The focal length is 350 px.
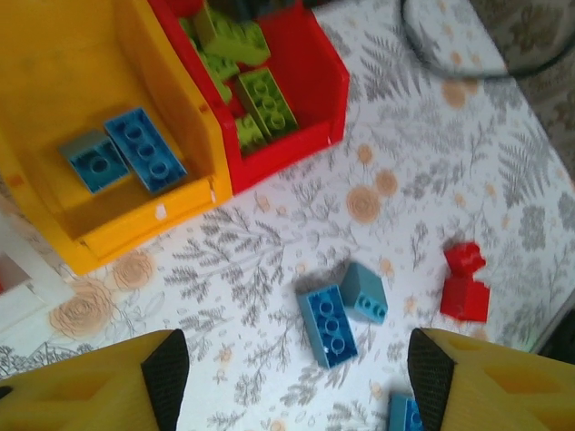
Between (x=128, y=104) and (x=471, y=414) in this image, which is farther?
(x=128, y=104)

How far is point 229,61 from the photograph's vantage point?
31.2cm

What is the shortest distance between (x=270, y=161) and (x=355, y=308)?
0.140 m

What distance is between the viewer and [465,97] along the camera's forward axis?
0.457 m

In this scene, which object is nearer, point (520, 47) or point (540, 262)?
point (540, 262)

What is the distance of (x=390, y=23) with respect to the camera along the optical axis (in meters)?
0.431

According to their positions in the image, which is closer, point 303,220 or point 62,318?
point 62,318

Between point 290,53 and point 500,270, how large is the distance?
34.4 centimetres

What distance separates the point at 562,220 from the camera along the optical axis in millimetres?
484

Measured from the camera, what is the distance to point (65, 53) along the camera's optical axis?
0.910 ft

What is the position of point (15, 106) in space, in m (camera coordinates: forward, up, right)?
(0.257, 0.079, -0.198)

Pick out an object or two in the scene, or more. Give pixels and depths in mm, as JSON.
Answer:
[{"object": "blue brick", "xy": [403, 417], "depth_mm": 305}, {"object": "white bin", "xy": [20, 290], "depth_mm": 200}]

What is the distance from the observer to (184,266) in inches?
11.12

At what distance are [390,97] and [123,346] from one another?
1.300 ft

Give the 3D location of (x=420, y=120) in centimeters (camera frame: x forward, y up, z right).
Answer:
(41.7, 11.3, 15.7)

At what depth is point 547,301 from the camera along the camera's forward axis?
1.437ft

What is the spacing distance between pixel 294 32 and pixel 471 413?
0.303 meters

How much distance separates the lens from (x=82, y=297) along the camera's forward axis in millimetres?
252
